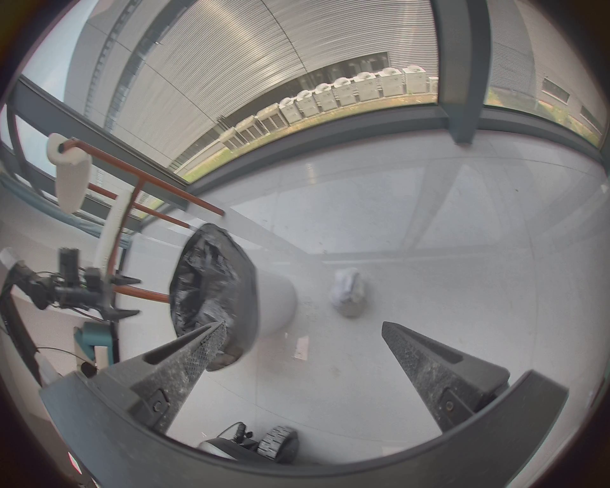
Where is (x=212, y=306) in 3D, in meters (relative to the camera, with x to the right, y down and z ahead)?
(-0.151, 0.101, 0.239)

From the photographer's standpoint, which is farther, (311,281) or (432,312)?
(311,281)

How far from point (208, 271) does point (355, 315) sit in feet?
1.099

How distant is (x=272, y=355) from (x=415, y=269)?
456mm

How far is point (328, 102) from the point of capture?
44.9 cm

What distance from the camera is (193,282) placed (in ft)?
1.112

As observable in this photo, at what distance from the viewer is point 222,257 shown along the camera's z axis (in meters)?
0.255

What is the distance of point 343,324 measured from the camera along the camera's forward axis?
37.5 cm

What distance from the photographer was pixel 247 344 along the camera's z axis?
245mm

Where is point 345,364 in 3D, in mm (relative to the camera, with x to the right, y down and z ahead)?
(102, 293, 340)

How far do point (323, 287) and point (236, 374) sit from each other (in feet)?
1.455

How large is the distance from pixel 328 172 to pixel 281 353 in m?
0.587

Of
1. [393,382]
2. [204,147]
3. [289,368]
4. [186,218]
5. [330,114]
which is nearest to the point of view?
[393,382]

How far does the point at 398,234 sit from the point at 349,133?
0.379 m

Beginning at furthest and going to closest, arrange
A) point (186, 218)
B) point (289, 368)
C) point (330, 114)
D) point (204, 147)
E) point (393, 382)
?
point (186, 218) → point (204, 147) → point (330, 114) → point (289, 368) → point (393, 382)

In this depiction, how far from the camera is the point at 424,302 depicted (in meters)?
0.309

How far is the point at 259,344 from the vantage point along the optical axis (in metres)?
0.456

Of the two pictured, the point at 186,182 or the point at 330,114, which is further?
the point at 186,182

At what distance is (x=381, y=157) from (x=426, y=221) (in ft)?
0.823

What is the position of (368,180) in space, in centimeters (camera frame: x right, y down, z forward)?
(19.2, -19.1, 45.7)

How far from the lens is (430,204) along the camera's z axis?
0.358 meters

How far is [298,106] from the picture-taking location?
0.475m

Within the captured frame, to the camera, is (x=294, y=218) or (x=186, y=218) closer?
(x=294, y=218)
